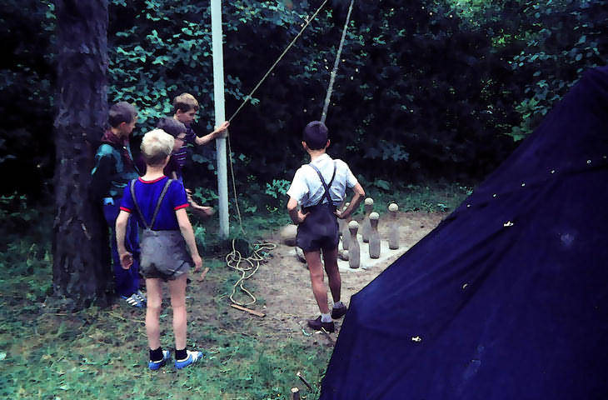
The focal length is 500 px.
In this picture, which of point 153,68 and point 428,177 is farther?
point 428,177

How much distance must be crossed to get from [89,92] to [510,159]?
3.80 metres

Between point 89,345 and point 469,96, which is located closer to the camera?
point 89,345

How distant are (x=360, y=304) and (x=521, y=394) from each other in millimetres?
1113

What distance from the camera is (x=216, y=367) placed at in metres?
3.94

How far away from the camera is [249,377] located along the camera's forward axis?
12.4 ft

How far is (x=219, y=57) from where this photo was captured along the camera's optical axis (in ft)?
20.2

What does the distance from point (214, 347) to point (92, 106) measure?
2.49 metres

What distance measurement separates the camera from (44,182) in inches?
295

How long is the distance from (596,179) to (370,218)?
416 centimetres

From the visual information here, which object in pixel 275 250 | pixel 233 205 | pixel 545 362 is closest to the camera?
pixel 545 362

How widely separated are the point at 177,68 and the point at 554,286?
666 cm

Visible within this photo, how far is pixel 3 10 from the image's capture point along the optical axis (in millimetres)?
6613

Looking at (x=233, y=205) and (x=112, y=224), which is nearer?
(x=112, y=224)

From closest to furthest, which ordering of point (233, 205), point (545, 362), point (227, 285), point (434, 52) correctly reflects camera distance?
1. point (545, 362)
2. point (227, 285)
3. point (233, 205)
4. point (434, 52)

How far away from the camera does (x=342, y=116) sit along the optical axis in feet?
32.8

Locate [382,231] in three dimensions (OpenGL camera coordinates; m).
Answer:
(1.22, -0.48, -7.83)

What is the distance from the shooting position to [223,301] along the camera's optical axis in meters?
5.22

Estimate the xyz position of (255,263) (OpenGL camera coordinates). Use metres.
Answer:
(-0.61, -0.80, -6.32)

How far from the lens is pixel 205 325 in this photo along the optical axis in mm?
4676

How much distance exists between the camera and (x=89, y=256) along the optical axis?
15.8ft

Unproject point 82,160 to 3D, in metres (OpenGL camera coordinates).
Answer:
(-2.07, 0.37, -4.70)

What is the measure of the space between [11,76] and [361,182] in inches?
243
